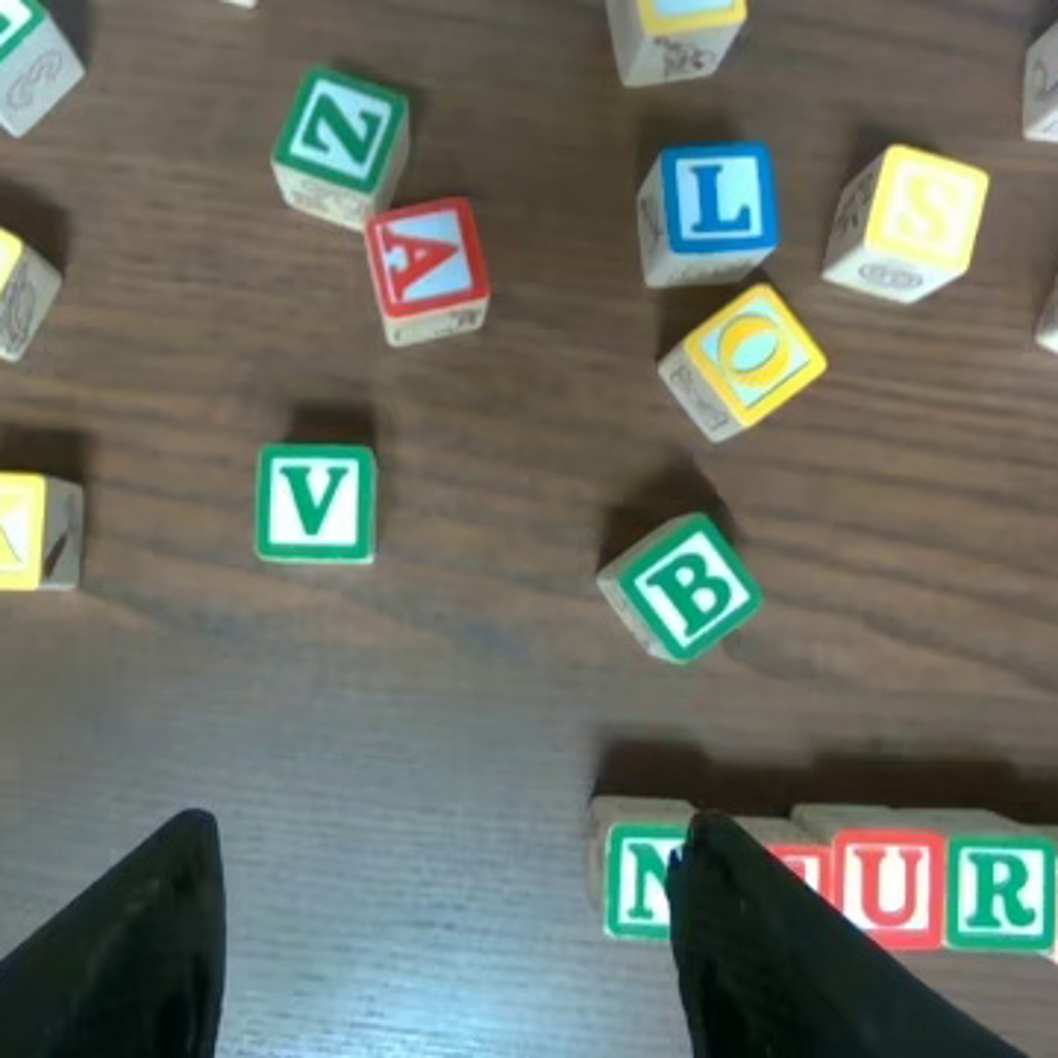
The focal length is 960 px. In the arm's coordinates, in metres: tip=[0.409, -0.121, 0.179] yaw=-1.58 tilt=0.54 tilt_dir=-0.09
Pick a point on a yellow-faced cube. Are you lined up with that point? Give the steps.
Yellow-faced cube: at (1, 515)
Spot straight below the gripper: (407, 698)
Error right in the image: about -0.106 m
Error up in the image: about 0.048 m
Image right, in the arm's axes = (cos(yaw), sin(yaw)) = (cos(-1.58), sin(-1.58)) = (-0.009, -1.000)
Image up, in the arm's axes = (-sin(yaw), cos(yaw)) = (1.000, -0.009)
Move = error right * image right + error up * image up = -0.106 * (-0.009, -1.000) + 0.048 * (1.000, -0.009) = (0.049, 0.106) m
Target = tip + move = (0.409, -0.121) + (0.049, 0.106) = (0.458, -0.015) m
Distance to move = sqrt(0.049^2 + 0.106^2) = 0.117 m
Lined up (within 0.02 m)? 0.117 >= 0.02, so no
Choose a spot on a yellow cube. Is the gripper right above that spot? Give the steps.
Yellow cube: at (745, 362)
Spot straight below the gripper: (407, 698)
Error right in the image: about 0.089 m
Error up in the image: about 0.093 m
Image right, in the arm's axes = (cos(yaw), sin(yaw)) = (cos(-1.58), sin(-1.58)) = (-0.009, -1.000)
Image up, in the arm's axes = (-sin(yaw), cos(yaw)) = (1.000, -0.009)
Move = error right * image right + error up * image up = 0.089 * (-0.009, -1.000) + 0.093 * (1.000, -0.009) = (0.092, -0.090) m
Target = tip + move = (0.409, -0.121) + (0.092, -0.090) = (0.501, -0.211) m
Distance to move = sqrt(0.092^2 + (-0.090)^2) = 0.129 m
Lined up (within 0.02 m)? 0.129 >= 0.02, so no
